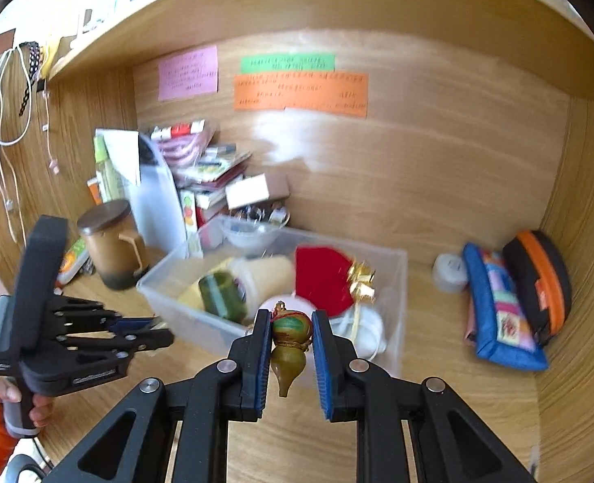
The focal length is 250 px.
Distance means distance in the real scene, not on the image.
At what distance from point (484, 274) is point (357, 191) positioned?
0.221m

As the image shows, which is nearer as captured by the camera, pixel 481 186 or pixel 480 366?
pixel 480 366

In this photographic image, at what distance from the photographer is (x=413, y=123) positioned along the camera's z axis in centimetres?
28.9

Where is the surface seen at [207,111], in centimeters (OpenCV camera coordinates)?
(-15.5, -23.1, 38.0)

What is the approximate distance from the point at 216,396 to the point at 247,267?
20.3 cm

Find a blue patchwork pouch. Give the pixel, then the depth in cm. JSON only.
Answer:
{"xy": [501, 311], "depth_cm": 20.8}

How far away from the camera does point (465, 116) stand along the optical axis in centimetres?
25.2

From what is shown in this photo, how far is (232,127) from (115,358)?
0.374 metres

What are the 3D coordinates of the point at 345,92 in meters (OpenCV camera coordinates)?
(0.068, -0.206, 0.299)

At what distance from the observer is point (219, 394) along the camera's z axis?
0.059m

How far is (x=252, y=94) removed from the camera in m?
0.342

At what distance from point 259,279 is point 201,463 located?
22.0cm

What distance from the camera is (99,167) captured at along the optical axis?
30.5 cm

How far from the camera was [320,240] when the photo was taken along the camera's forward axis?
0.300m

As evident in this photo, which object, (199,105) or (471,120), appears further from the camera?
(199,105)

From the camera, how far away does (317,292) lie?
248 mm

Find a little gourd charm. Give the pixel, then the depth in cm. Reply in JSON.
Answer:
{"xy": [290, 344], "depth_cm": 10.6}

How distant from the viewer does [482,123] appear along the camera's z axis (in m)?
0.245

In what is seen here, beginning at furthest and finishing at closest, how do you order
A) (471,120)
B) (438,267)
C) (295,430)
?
(438,267), (471,120), (295,430)
